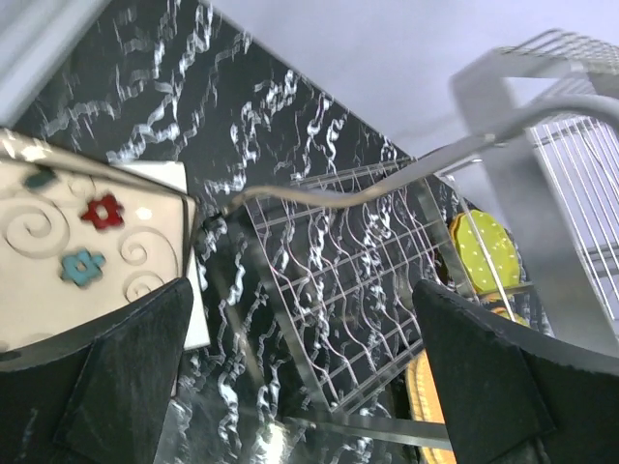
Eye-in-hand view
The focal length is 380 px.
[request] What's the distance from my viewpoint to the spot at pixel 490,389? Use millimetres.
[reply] Its depth is about 88 millimetres.
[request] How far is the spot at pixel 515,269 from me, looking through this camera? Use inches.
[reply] Around 32.7 inches.
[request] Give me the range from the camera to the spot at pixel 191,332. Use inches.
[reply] Close to 15.4 inches.
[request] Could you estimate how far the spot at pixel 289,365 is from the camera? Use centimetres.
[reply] 49.3 centimetres.
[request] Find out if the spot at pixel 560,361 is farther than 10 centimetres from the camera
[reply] no
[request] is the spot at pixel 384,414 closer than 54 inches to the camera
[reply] yes
